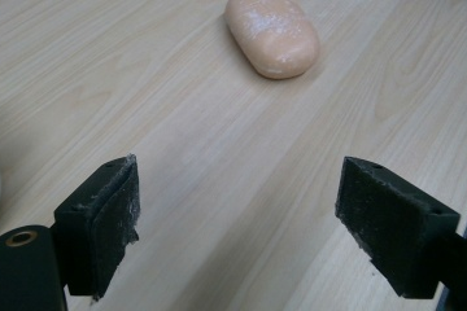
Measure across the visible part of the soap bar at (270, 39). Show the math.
Physical span: about 5.9 cm
Edges: (235, 39), (318, 39)
Span in the image = 318 - 235 = 83 px
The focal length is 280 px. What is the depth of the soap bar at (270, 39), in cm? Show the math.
Distance from the camera = focal length * physical span / span in the image = 280 * 5.9 / 83 = 19.9 cm
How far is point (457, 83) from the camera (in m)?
0.21
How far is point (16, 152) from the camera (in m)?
0.18
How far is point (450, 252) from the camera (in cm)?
6.3
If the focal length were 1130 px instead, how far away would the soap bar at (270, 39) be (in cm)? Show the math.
Distance from the camera = focal length * physical span / span in the image = 1130 * 5.9 / 83 = 80.3 cm
